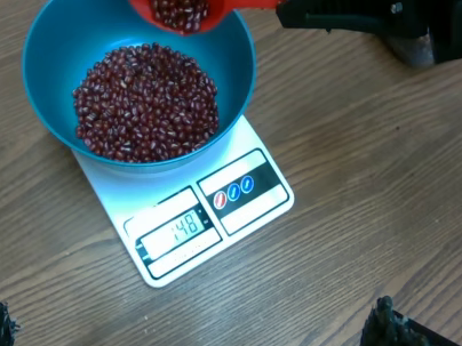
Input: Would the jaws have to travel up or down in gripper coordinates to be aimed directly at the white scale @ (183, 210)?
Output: down
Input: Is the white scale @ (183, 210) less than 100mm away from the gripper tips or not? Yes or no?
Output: no
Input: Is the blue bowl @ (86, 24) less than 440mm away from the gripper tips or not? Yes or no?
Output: yes
